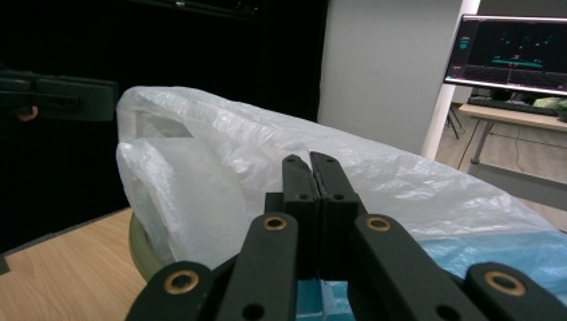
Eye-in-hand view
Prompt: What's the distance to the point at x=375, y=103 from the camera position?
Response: Approx. 182.0 cm

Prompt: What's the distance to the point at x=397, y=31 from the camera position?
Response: Approx. 164.7 cm

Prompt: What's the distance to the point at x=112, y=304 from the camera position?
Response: Approx. 35.5 cm

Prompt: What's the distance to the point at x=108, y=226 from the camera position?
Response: Approx. 49.5 cm

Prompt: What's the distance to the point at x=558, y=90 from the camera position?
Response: Approx. 141.0 cm

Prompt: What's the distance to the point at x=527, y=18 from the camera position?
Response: Approx. 139.4 cm

